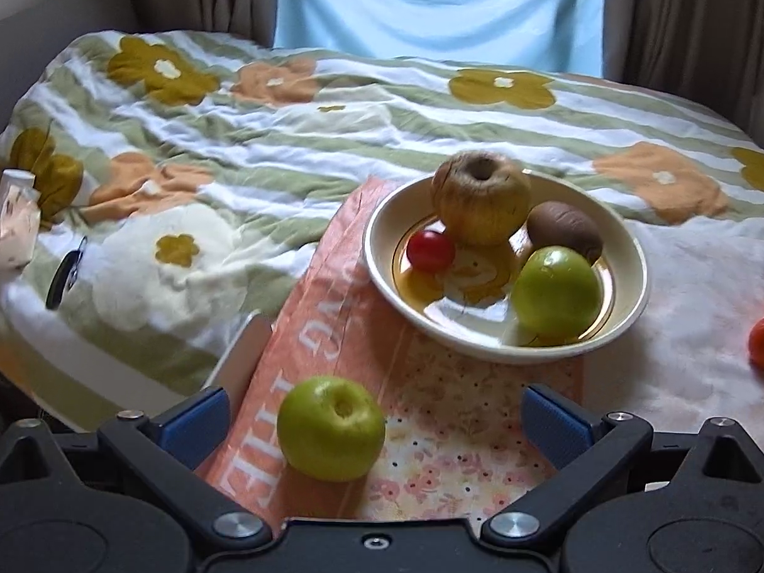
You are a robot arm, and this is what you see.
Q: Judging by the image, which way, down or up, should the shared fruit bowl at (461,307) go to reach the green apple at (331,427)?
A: Down
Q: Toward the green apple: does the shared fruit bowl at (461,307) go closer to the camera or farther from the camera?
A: Closer
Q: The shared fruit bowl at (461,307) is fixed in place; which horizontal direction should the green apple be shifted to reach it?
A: Right
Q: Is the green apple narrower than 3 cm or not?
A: No
